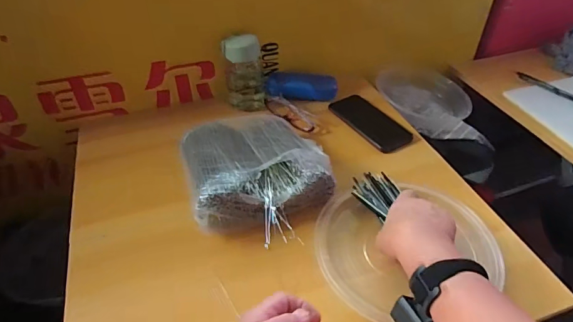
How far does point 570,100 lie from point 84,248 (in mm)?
947

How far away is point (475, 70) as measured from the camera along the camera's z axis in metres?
0.922

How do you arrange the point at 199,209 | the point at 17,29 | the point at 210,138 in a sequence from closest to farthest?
the point at 199,209 → the point at 210,138 → the point at 17,29

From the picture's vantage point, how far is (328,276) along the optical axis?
48.6cm

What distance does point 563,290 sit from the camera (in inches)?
18.99

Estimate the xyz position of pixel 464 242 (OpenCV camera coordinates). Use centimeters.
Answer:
(24.1, 11.1, 52.9)

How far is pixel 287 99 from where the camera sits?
2.486 feet

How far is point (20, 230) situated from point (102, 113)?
0.260m

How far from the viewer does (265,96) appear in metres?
0.777

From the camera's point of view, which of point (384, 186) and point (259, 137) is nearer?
point (384, 186)

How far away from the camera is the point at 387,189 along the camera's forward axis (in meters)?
0.544

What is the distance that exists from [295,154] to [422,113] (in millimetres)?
436

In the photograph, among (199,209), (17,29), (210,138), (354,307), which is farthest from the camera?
(17,29)

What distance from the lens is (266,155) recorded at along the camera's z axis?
0.584m

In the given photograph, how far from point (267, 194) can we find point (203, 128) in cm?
17.4

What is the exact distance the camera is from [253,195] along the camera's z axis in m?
0.518

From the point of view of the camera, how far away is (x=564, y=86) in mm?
861

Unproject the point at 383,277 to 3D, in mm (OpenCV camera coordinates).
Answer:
(123, 149, 497)

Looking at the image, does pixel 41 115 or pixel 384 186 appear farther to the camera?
pixel 41 115

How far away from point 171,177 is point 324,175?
0.249 metres

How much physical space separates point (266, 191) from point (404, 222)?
18.1cm

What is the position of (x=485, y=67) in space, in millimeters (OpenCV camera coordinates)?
(474, -224, 934)

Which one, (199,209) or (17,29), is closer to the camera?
(199,209)
